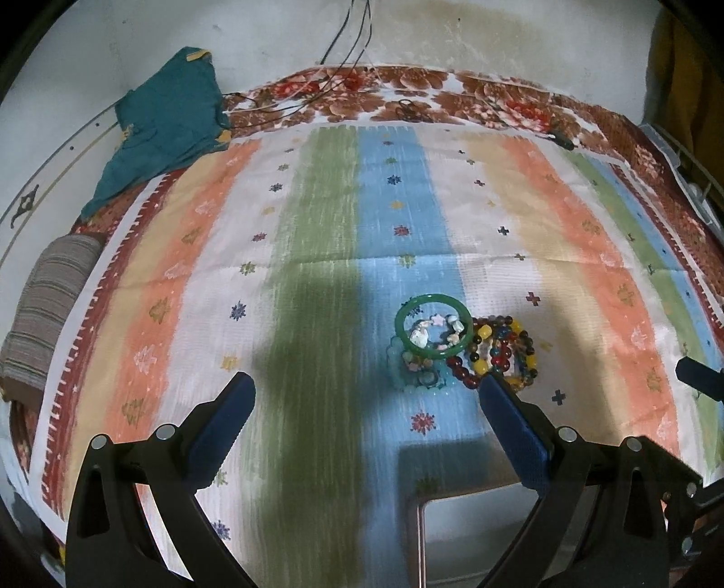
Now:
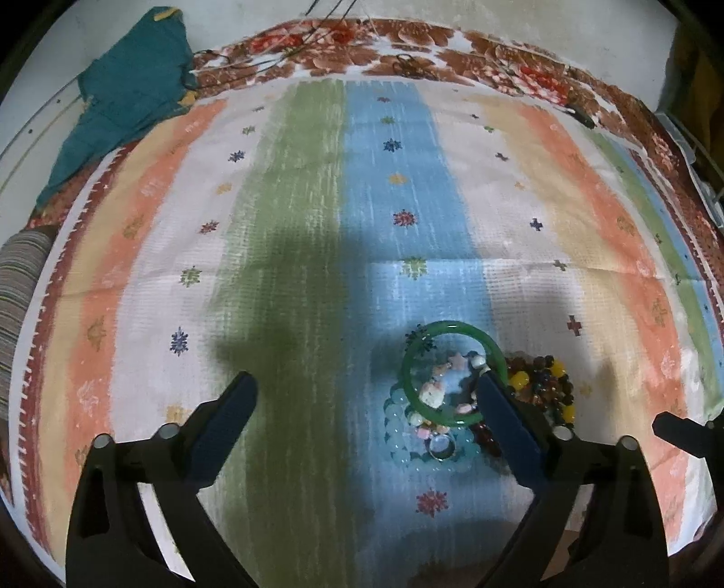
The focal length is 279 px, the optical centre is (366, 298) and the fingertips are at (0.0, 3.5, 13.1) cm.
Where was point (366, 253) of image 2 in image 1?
[374, 252]
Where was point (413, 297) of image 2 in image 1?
[407, 279]
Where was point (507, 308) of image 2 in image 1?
[474, 285]
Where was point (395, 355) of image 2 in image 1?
[394, 315]
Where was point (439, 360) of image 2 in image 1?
[424, 318]
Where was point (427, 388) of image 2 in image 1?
[415, 333]
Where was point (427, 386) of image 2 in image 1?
[415, 332]
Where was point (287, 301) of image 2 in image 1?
[320, 282]
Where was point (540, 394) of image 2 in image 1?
[502, 343]
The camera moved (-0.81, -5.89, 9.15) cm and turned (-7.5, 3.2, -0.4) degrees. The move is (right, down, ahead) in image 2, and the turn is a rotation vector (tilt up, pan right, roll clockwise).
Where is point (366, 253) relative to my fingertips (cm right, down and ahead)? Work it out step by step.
In image 1: (374, 252)
Lens distortion: small
With the camera's turn undone = (374, 252) rotated by (7.5, -3.2, 0.4) degrees = (359, 213)
Disparity in y = 213 - 253 = -40 px
Pixels from centre = 213 - 298 = -85 px
Depth = (focal length * move down - pixels from centre * move ahead) / disparity = (279 * (-5.89) - (-85) * 9.15) / (-40) = (-1643.31 - (-777.75)) / (-40) = -865.56 / (-40) = 21.6 cm
Right of the camera: about -0.1 cm
Down from the camera: about -3.6 cm
From the fingertips = (right, down, depth) - fingertips = (-0.1, -3.6, 21.6) - (0.0, 3.5, 13.1) = (-0.1, -7.1, 8.5) cm
Would the fingertips close on that exact spot? no
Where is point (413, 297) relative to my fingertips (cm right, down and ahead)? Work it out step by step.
In image 1: (407, 279)
Lens distortion: small
With the camera's turn undone = (407, 279) rotated by (7.5, -3.2, 0.4) degrees = (392, 242)
Disparity in y = 242 - 297 = -55 px
Pixels from centre = 242 - 298 = -56 px
Depth = (focal length * move down - pixels from centre * move ahead) / disparity = (279 * (-5.89) - (-56) * 9.15) / (-55) = (-1643.31 - (-512.4)) / (-55) = -1130.91 / (-55) = 20.6 cm
Right of the camera = (x - centre x) * depth / focal length = (413 - 366) * 20.6 / 279 = 3.5 cm
Down from the camera = (y - centre y) * depth / focal length = (297 - 298) * 20.6 / 279 = -0.1 cm
From the fingertips = (right, down, depth) - fingertips = (3.5, -0.1, 20.6) - (0.0, 3.5, 13.1) = (3.5, -3.6, 7.5) cm
Would the fingertips close on that exact spot? no
